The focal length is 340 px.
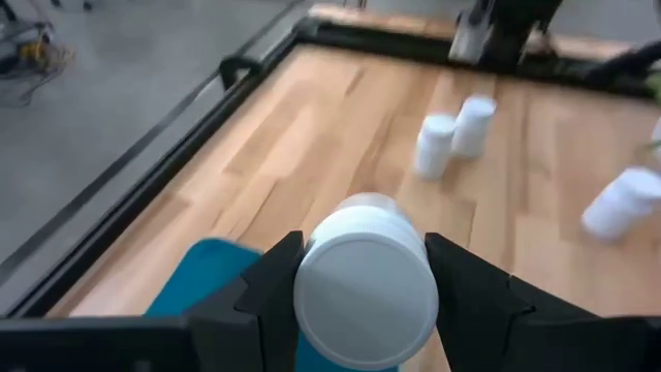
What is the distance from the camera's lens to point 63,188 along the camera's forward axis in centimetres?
148.0

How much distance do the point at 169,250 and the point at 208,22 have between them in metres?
2.604

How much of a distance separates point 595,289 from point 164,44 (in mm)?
2644

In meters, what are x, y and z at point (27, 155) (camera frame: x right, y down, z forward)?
(-1.496, -0.165, 1.616)

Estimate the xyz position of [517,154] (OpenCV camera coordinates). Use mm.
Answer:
(238, -45, 429)

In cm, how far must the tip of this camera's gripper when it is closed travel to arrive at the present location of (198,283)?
21.3

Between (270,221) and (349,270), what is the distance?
30.6 cm

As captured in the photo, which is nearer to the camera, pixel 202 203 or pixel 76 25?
pixel 202 203

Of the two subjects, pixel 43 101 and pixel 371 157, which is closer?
pixel 371 157

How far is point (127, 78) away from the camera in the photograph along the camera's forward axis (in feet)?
6.638

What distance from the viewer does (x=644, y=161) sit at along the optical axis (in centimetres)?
41.3

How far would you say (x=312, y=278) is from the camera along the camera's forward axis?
0.079 metres

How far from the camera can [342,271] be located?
7.8 centimetres

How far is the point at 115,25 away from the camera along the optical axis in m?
2.484

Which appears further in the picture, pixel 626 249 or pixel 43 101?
pixel 43 101

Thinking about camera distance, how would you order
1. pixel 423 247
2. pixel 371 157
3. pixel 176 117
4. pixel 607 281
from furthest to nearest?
pixel 176 117 → pixel 371 157 → pixel 607 281 → pixel 423 247

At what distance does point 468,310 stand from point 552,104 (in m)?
0.530

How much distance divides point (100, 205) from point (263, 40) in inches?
57.89

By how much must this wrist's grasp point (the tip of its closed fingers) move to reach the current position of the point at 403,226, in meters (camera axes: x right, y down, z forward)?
(0.009, -0.009, -0.019)

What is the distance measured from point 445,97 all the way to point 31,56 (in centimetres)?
271.0

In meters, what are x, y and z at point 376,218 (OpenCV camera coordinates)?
(0.011, 0.008, 0.086)

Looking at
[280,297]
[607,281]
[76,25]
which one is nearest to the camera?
[280,297]

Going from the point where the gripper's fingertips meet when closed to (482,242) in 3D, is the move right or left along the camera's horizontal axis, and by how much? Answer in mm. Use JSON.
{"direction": "right", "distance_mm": 146}

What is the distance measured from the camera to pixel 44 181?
59.36 inches

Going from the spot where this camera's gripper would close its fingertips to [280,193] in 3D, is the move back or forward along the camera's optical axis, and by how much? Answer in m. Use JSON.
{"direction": "forward", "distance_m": 0.289}

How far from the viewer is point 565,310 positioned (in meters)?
0.059

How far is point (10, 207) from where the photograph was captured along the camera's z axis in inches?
55.87
